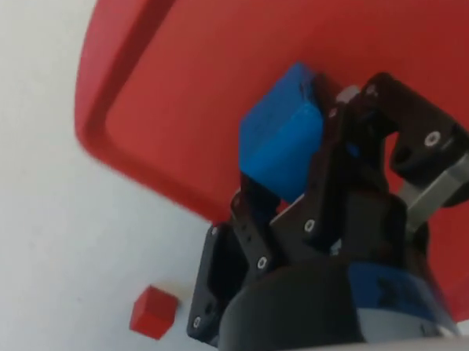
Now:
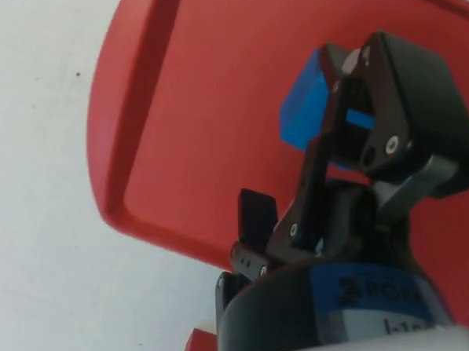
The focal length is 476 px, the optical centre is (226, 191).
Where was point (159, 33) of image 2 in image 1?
out of view
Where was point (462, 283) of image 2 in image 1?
[448, 267]
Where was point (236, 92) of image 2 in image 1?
[285, 15]
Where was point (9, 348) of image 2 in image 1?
out of view
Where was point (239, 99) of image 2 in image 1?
[286, 25]
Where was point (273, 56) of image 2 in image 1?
out of view
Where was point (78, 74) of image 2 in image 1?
out of view
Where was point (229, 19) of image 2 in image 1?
out of view
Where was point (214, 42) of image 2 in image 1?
out of view
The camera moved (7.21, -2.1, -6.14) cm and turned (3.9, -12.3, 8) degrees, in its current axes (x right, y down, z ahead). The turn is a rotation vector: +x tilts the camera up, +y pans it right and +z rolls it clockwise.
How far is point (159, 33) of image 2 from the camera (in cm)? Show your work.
Same point in image 1: out of view, so can't triangulate
Depth ≈ 30.4 cm
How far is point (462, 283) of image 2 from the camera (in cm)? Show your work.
Same point in image 1: (448, 267)
Lens distortion: small
With the camera's turn undone = (448, 267) rotated by (-3.9, 12.3, -8) degrees = (605, 269)
Parallax in x = 605 - 462 = 143 px
Pixels from centre = 605 - 226 = 379 px
Depth = (focal length × move right - pixels from centre × move ahead) / parallax = (476 × 7.21 - 379 × (-6.14)) / 143 = (3431.96 - (-2327.06)) / 143 = 5759.02 / 143 = 40.3 cm
